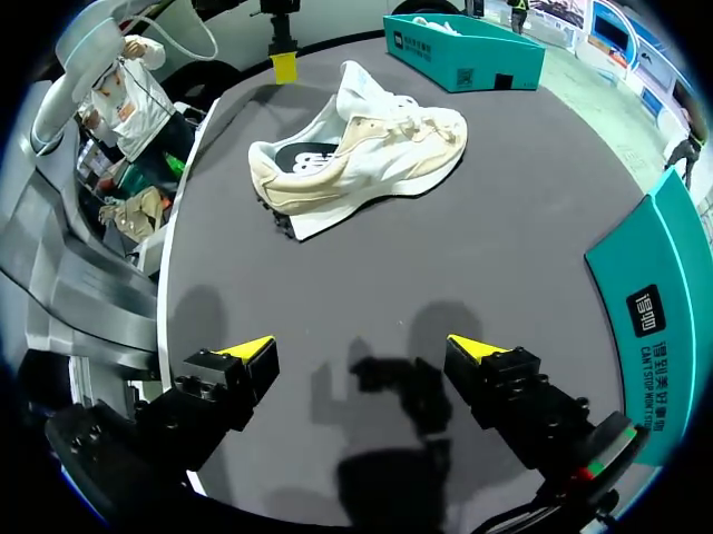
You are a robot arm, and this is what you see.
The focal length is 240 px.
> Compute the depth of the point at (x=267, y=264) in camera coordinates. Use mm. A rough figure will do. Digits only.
282
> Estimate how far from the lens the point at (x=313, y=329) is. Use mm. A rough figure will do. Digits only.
238
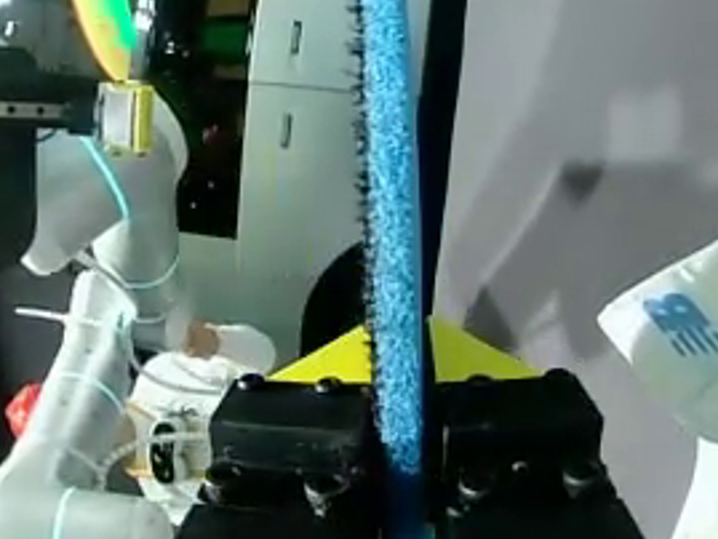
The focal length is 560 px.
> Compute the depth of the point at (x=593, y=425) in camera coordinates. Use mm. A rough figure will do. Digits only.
78
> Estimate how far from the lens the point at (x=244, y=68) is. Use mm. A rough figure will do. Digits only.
2508
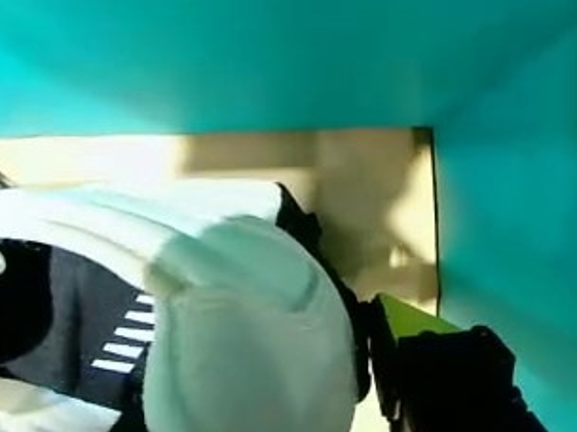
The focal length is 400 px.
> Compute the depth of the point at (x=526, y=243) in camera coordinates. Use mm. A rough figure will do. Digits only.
100
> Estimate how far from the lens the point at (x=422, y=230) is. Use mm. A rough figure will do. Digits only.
164
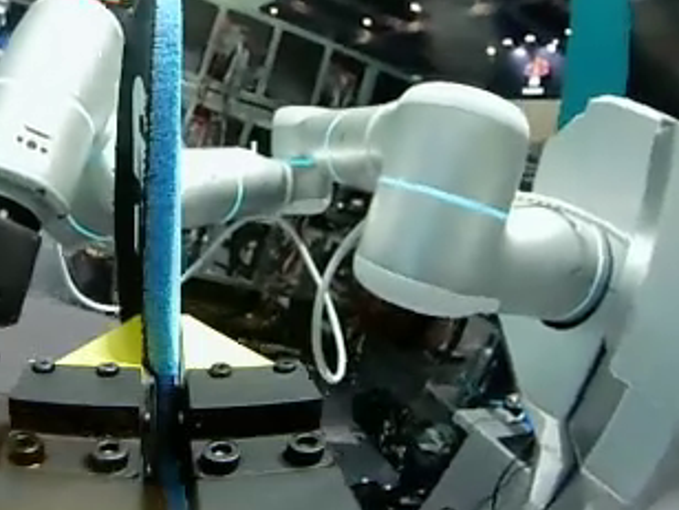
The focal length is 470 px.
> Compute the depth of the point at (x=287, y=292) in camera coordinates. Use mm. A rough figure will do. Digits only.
2974
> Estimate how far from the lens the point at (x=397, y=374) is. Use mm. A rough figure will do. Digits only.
3199
